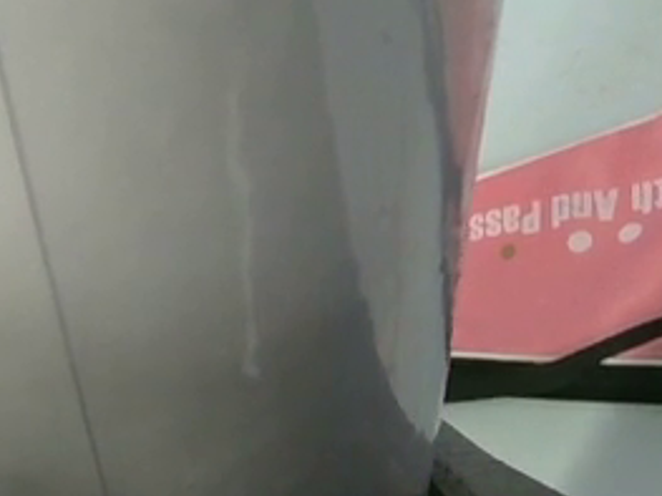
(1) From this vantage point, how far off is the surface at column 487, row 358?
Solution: 50.0 centimetres
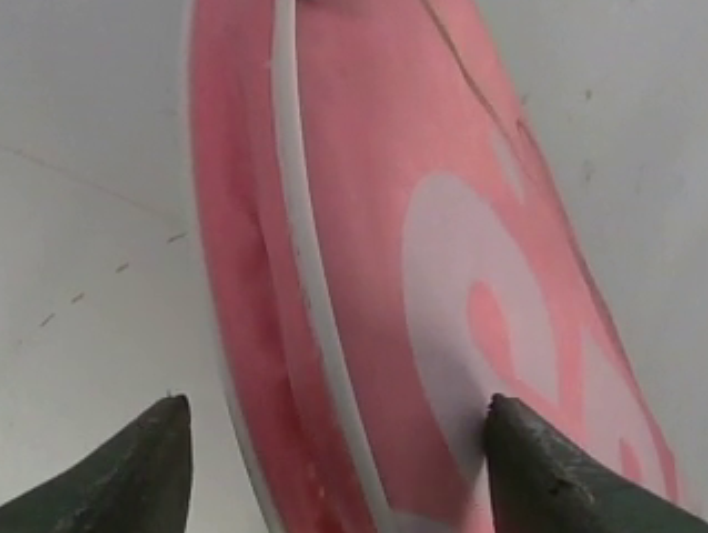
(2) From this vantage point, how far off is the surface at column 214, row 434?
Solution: 29.0 centimetres
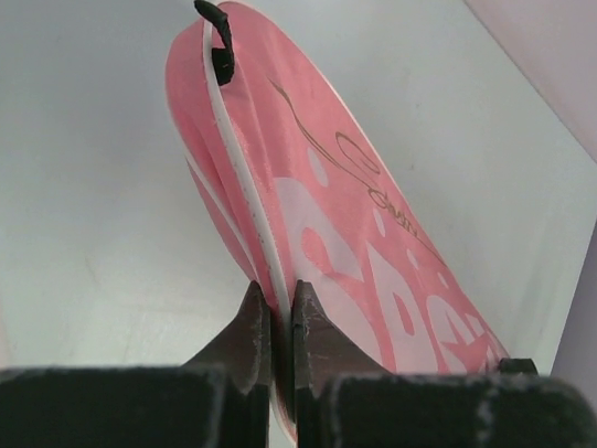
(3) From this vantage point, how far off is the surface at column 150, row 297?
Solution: 31.4 centimetres
